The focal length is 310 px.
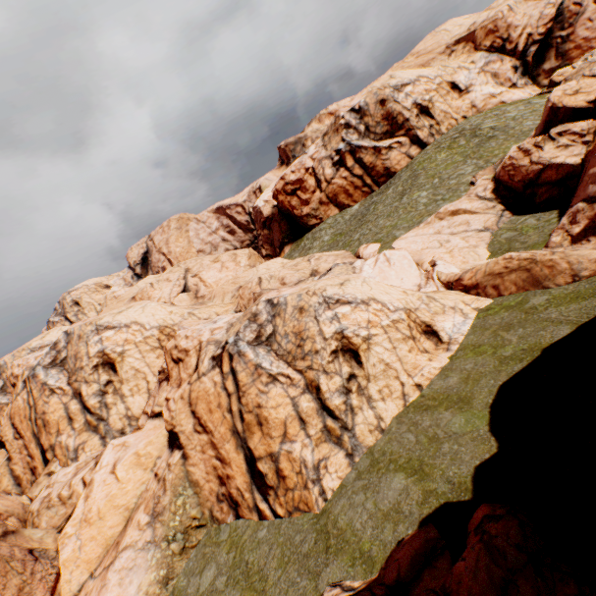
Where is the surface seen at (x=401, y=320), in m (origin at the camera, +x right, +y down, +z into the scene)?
(4.91, 1.06, 14.98)

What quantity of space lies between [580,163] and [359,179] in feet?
111

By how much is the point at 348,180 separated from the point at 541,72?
3741cm

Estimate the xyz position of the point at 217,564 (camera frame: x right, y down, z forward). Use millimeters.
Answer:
(-3388, 11181, 13429)

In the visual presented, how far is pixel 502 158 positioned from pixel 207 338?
101 feet

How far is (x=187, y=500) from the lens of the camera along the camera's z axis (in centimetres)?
1583

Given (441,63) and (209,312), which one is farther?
(441,63)

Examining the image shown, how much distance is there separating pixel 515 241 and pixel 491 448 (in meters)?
15.6

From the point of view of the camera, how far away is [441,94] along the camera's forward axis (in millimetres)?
48492

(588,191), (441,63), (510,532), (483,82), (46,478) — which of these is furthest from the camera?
(441,63)

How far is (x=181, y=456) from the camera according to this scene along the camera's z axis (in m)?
16.4

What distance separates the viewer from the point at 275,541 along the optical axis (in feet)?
40.8

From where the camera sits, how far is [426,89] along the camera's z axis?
48.1m

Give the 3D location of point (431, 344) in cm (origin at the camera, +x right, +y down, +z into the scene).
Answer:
(669, 230, 1577)

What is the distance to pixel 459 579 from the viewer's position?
710cm

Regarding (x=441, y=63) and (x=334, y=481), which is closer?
(x=334, y=481)

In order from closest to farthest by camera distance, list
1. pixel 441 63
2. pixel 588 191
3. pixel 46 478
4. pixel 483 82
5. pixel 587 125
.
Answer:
pixel 588 191 < pixel 587 125 < pixel 46 478 < pixel 483 82 < pixel 441 63

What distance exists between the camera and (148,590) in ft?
44.2

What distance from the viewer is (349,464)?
13005mm

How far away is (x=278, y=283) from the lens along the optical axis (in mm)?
31621

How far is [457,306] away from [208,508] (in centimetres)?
1626

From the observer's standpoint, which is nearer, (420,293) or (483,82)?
(420,293)

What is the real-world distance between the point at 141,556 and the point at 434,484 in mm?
13478
